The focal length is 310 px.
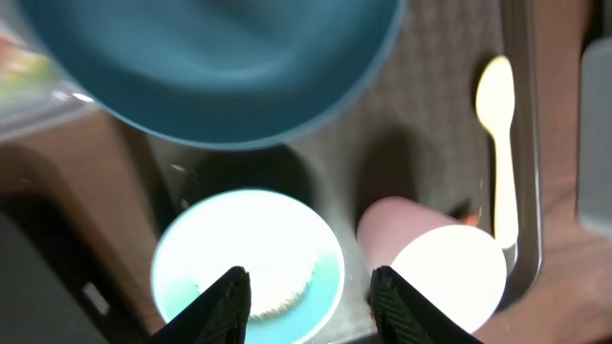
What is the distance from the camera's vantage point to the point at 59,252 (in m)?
0.202

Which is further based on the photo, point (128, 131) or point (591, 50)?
point (591, 50)

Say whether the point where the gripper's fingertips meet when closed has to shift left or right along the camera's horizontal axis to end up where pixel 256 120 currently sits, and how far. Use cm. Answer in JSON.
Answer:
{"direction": "left", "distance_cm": 3.1}

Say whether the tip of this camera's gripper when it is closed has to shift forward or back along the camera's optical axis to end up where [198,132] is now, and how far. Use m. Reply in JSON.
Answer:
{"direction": "forward", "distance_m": 0.083}

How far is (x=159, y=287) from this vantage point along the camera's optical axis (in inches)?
7.53

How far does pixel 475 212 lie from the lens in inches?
10.56

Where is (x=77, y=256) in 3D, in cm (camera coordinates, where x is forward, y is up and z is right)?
(21.7, -5.9, -16.2)

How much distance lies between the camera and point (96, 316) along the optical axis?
20.6cm

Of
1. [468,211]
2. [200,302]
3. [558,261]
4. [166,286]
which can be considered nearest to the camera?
[200,302]

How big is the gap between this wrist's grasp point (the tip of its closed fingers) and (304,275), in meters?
0.148

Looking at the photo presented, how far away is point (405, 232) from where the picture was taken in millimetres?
188

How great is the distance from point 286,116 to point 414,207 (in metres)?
0.111

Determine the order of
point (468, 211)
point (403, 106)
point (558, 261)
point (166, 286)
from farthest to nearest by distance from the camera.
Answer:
point (558, 261) > point (468, 211) > point (403, 106) > point (166, 286)

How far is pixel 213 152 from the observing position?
22.1 centimetres

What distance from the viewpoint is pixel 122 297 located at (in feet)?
0.778

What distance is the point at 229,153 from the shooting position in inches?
8.80

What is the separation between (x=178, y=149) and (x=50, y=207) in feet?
0.317

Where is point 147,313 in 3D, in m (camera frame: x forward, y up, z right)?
(0.243, -0.111, -0.127)

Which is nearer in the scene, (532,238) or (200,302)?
(200,302)

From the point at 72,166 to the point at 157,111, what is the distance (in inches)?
3.32

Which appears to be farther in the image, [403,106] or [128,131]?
[403,106]

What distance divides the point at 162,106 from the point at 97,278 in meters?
0.139

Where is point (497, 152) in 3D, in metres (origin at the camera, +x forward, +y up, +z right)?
(0.253, 0.017, 0.155)

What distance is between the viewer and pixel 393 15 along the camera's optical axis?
0.169 metres

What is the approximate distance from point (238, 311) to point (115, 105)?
0.451 ft

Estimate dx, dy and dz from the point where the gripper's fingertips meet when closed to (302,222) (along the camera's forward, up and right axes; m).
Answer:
(0.112, 0.001, -0.003)

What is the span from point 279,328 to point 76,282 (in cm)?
14.0
